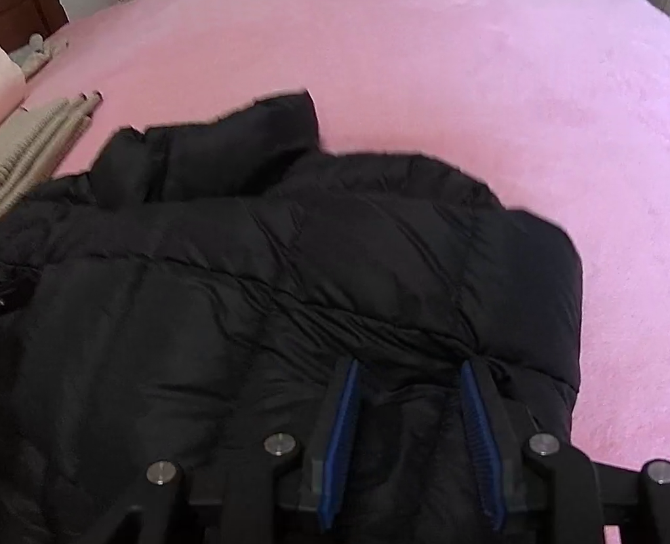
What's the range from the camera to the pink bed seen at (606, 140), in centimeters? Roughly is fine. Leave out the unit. 23
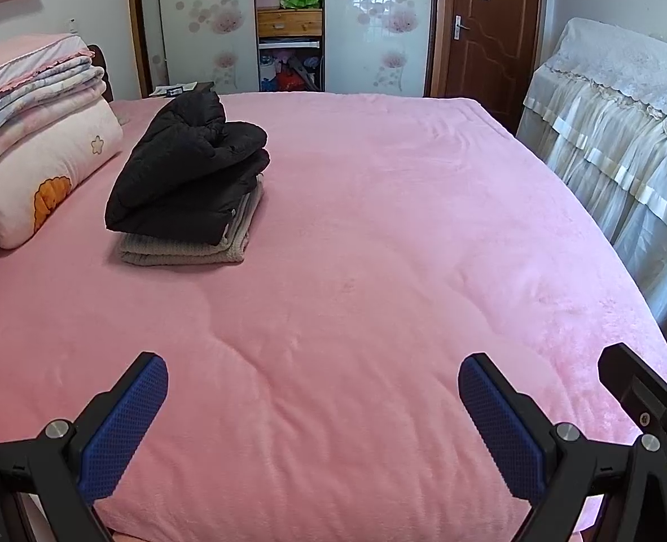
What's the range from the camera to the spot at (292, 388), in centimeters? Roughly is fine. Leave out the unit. 45
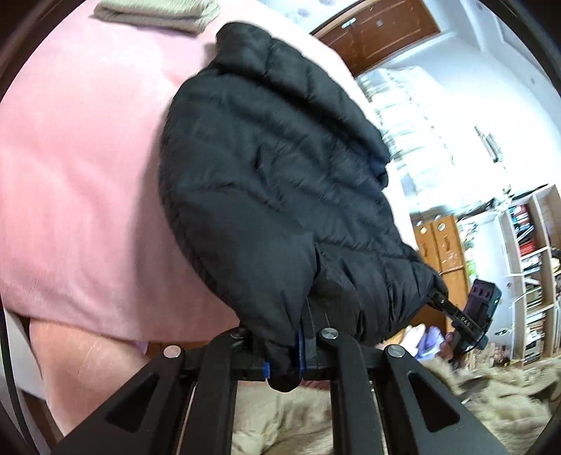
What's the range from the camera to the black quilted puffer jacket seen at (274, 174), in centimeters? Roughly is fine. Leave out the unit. 21
